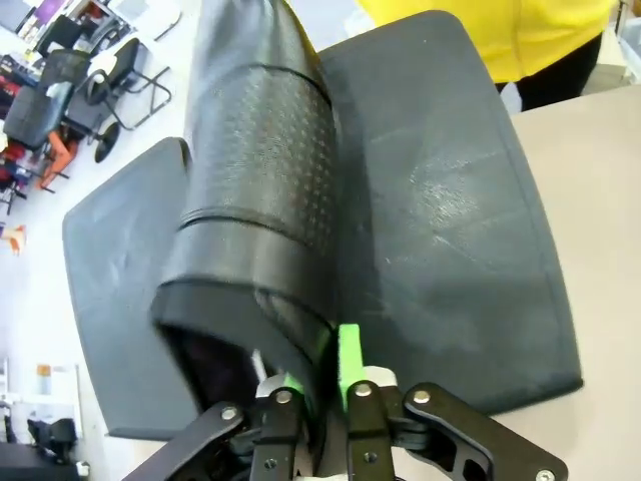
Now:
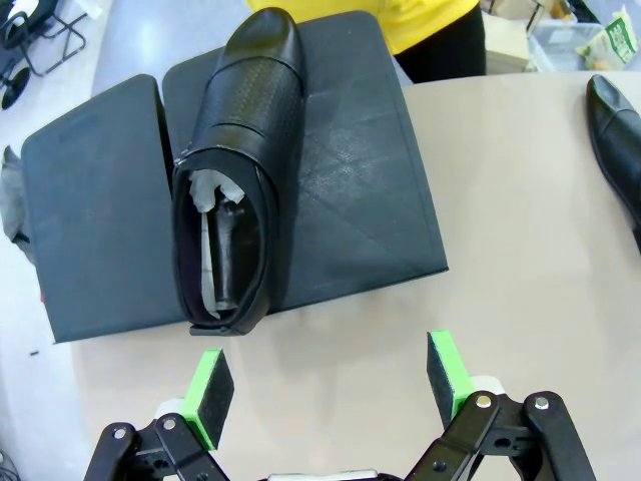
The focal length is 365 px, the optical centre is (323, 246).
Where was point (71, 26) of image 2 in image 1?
[155, 80]
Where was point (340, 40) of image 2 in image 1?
[409, 53]
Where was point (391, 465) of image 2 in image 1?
out of view
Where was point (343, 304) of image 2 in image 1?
hidden
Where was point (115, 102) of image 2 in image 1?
[145, 167]
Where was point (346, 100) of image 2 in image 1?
[429, 139]
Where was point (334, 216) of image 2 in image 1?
[424, 313]
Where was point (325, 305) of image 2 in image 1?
hidden
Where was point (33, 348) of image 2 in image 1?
hidden
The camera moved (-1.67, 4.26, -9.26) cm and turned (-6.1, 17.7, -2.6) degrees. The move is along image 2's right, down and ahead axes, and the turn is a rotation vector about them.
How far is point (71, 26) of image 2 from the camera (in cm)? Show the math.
Match in image 1: (155, 80)
Lens distortion: too large to triangulate
Estimated depth ≈ 178.0 cm
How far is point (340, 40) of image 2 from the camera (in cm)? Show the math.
Match in image 1: (409, 53)
Lens distortion: too large to triangulate
Estimated depth ≈ 28.9 cm
